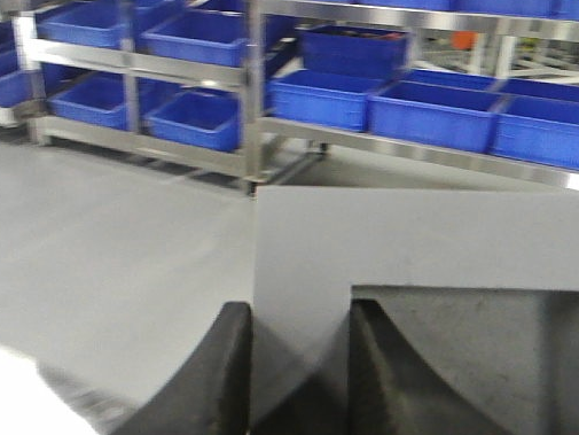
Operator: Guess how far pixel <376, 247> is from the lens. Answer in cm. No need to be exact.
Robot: 12 cm
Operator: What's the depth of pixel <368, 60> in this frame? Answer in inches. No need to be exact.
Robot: 101 in
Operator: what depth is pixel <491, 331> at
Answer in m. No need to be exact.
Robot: 0.13 m
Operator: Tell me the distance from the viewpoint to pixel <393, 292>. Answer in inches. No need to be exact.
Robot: 5 in
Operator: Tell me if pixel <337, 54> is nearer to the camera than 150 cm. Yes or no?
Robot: no
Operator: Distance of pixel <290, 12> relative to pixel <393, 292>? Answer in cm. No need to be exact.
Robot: 224 cm
